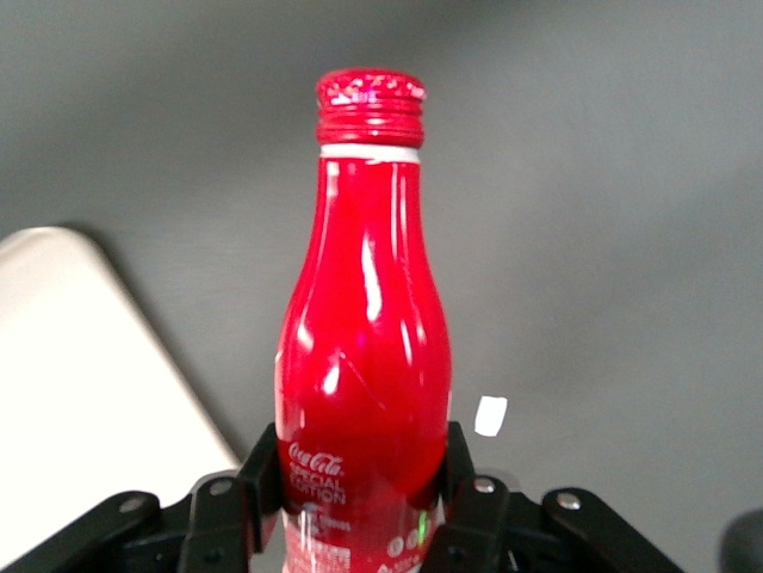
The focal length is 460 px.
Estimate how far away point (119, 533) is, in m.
0.092
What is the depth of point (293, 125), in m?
0.296
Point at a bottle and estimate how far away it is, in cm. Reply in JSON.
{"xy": [364, 346], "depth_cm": 10.1}
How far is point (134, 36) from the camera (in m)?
0.292
